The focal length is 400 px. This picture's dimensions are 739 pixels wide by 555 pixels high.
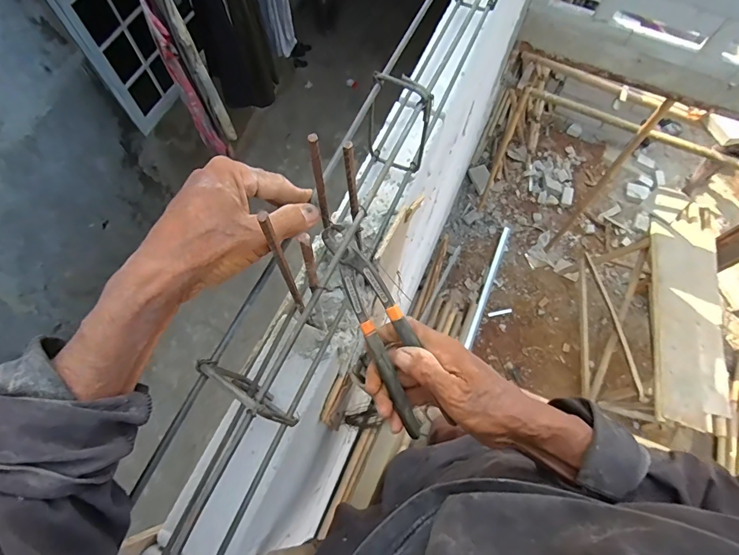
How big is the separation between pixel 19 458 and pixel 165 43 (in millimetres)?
2187

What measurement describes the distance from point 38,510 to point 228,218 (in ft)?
0.62

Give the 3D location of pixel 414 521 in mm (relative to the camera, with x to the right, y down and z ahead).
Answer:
(34, 187, 305)

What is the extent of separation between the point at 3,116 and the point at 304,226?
8.254ft

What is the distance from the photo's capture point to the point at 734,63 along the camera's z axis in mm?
1965

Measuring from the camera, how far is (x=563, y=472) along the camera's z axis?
0.35m

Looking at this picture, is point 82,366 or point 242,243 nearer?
point 82,366

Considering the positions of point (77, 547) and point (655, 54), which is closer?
point (77, 547)

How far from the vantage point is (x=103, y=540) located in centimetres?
23.7

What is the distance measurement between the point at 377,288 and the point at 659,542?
0.838 ft

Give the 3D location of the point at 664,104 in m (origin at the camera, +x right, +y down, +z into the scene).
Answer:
(1.676, -0.978, 2.253)

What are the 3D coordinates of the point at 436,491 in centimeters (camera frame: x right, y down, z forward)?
(5.3, 17.0, 31.6)

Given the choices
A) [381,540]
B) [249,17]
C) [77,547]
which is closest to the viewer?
[77,547]

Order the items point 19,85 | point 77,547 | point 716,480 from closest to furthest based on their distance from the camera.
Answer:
1. point 77,547
2. point 716,480
3. point 19,85

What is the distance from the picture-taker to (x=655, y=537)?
0.666 feet

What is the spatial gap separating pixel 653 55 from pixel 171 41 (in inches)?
97.65

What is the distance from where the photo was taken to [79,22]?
6.990 feet

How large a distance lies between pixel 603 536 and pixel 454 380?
0.483 ft

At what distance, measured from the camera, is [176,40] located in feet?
6.39

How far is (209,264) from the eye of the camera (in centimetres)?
27.0

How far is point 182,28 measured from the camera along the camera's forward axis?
1878mm

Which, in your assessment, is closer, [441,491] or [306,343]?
[441,491]

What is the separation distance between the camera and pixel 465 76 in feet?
6.58
